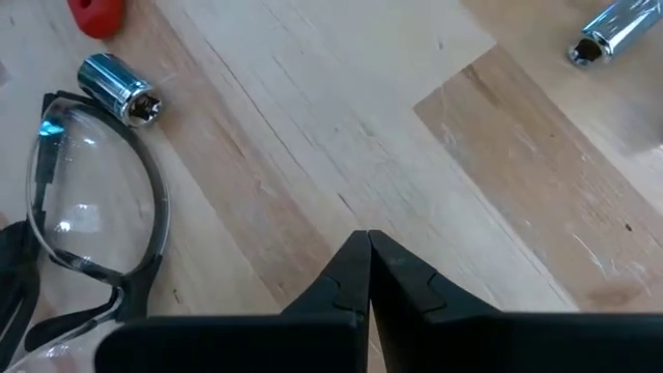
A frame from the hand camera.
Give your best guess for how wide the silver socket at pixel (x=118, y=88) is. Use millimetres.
I'd put it at 18 millimetres.
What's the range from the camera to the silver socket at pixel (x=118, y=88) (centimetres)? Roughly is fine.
That's 13 centimetres.
